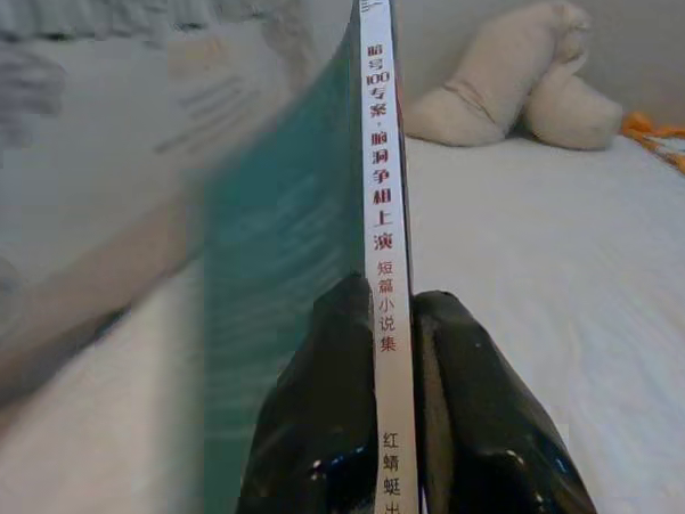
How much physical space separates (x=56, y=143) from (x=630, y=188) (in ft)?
2.853

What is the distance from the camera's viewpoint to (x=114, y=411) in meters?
0.369

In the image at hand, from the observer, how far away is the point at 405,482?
0.078 meters

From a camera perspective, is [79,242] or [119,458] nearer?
[119,458]

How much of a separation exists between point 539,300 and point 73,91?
20.74 inches

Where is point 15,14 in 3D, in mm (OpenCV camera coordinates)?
(-276, -205, 397)

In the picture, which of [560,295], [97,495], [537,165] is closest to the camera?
[97,495]

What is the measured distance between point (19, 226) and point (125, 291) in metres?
0.123

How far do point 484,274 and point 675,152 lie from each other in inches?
28.13

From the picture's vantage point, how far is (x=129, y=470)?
0.325 metres

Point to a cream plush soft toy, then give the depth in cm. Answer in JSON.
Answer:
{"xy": [521, 72], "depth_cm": 96.1}

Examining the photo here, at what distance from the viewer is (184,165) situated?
597 mm

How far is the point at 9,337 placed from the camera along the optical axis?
14.26 inches

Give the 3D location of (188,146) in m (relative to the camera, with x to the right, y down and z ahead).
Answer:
(-0.202, -0.145, 0.610)

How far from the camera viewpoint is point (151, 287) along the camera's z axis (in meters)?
0.511

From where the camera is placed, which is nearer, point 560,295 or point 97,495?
point 97,495

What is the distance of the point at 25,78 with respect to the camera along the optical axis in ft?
1.310

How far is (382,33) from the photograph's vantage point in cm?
12.0
